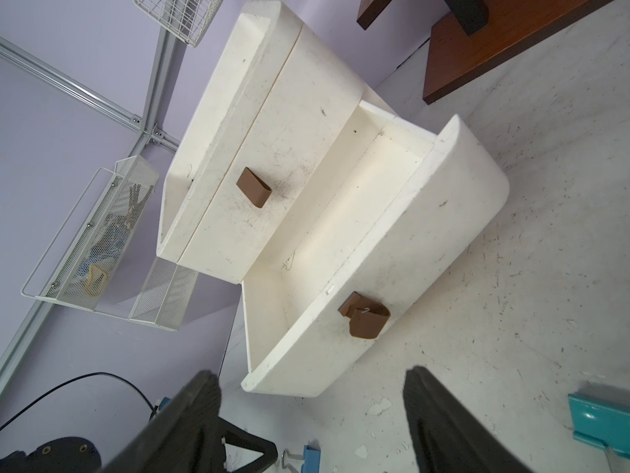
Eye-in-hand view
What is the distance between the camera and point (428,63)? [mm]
Approx. 428 mm
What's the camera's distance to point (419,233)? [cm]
Approx. 18.6 cm
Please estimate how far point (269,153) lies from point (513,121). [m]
Approx. 0.272 m
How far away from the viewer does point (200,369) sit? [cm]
Approx. 70.8 cm
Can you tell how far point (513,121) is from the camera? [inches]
Approx. 11.7 in
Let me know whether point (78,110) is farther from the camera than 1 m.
No
